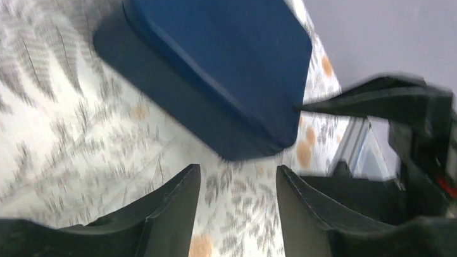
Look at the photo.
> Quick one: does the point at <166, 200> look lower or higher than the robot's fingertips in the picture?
lower
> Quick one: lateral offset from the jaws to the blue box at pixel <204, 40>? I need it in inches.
1.1 inches left
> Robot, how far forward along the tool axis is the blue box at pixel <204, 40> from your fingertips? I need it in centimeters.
10.7 centimeters
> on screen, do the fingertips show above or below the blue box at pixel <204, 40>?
below
